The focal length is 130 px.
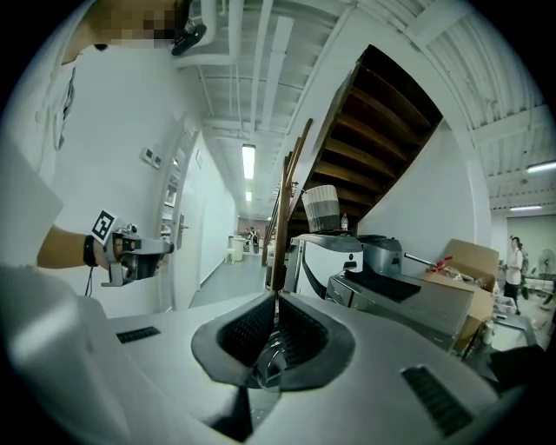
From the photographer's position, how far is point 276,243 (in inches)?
76.50

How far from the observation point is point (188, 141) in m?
1.061

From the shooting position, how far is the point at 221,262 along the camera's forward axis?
3.454 m

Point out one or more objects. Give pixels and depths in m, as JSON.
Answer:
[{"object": "wooden staircase", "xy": [382, 131], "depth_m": 1.024}]

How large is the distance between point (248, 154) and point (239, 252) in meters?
2.936

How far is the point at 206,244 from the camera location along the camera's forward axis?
207.1 centimetres

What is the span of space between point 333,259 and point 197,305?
1721mm

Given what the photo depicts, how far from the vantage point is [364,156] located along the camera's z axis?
48.89 inches

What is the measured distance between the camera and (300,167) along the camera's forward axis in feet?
5.471

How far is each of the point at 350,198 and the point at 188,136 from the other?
2.136 metres

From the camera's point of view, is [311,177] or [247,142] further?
[247,142]

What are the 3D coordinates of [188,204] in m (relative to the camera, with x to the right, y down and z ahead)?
(-0.928, -0.213, 1.190)

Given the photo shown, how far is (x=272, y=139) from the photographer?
1920 millimetres

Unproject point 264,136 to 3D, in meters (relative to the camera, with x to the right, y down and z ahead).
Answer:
(-0.227, -1.422, 1.842)

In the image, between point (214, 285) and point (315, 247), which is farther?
point (214, 285)

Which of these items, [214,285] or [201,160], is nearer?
[201,160]

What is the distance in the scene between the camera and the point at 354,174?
1.461m

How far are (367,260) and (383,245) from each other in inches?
9.29
